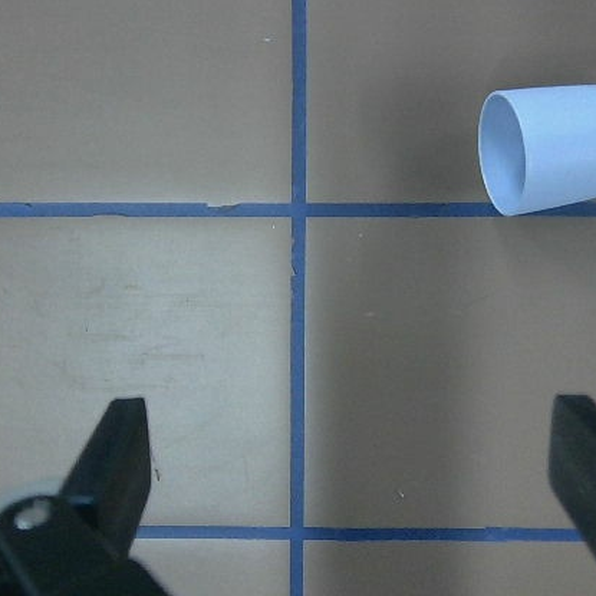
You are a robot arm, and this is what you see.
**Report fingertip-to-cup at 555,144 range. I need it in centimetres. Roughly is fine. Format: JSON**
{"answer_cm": 28}

